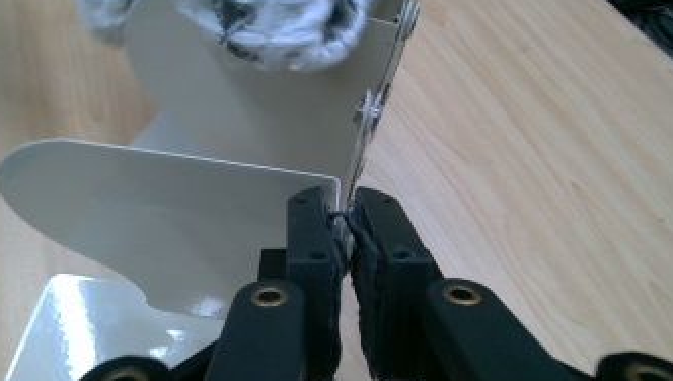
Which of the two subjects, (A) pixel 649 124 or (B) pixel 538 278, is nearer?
(B) pixel 538 278

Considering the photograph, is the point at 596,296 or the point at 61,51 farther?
the point at 61,51

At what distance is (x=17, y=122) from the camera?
27.4 centimetres

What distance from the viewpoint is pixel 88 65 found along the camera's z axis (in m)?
0.307

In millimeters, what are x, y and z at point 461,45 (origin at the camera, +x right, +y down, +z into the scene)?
(104, -122, 379)

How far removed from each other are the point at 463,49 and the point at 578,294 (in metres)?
0.211

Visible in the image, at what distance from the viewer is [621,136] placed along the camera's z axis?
0.349 metres

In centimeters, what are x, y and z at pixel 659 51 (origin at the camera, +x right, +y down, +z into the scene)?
(28.8, -12.4, 41.5)

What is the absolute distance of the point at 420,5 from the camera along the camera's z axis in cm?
40.1

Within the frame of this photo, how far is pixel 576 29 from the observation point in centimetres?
41.5

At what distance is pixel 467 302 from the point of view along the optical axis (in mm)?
70

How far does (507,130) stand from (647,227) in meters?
0.110

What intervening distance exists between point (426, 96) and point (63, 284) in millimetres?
273

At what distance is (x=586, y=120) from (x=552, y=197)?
0.087 m

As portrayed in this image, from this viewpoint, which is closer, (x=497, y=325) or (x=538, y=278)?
(x=497, y=325)

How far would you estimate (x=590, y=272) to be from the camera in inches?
11.11

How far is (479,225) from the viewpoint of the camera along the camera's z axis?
0.288m
